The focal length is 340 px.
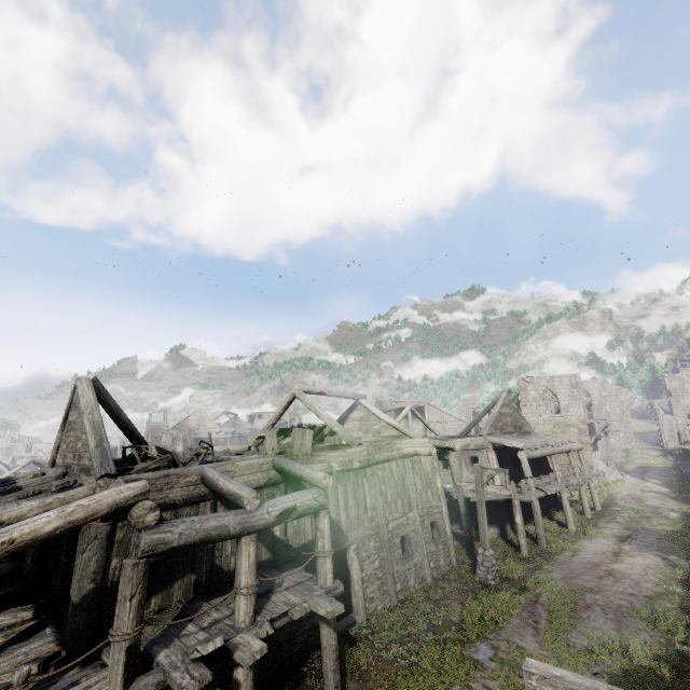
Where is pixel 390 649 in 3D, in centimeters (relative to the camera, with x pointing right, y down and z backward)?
(140, 929, -1052)

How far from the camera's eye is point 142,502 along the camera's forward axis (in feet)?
21.7

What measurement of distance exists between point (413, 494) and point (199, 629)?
1041 centimetres

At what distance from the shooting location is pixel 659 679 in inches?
356

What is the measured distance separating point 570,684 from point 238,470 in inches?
354

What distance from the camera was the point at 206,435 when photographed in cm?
5238

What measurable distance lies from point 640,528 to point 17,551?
30000 mm

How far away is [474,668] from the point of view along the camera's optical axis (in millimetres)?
9391

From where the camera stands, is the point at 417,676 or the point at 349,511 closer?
the point at 417,676

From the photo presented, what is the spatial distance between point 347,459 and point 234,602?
659cm

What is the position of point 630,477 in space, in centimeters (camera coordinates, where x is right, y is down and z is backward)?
(3007, 1392, -3638)

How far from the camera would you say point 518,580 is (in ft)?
49.3

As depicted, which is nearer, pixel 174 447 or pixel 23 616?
pixel 23 616

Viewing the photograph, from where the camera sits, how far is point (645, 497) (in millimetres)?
29281

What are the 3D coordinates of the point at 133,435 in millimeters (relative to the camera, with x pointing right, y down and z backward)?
(-8362, 3553, -13617)

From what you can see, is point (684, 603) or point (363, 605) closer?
point (363, 605)

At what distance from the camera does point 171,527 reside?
22.1 feet

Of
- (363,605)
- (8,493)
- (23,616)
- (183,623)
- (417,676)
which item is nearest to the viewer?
(183,623)

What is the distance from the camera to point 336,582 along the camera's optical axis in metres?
9.07

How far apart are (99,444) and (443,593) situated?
1368 cm

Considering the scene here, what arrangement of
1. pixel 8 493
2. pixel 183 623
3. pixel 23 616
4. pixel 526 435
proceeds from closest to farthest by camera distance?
1. pixel 183 623
2. pixel 23 616
3. pixel 8 493
4. pixel 526 435

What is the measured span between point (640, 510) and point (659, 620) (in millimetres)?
18737

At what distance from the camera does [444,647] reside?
10148 mm
